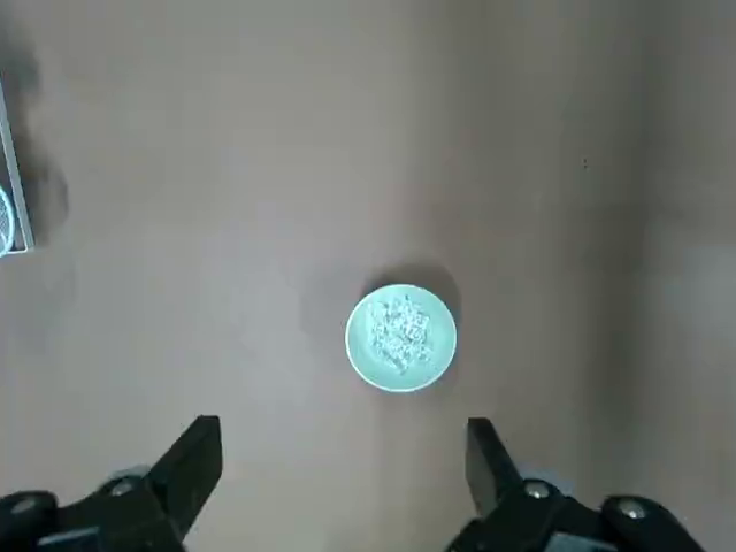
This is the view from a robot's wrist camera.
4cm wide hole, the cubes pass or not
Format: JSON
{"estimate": false}
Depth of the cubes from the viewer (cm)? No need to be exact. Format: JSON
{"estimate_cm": 58}
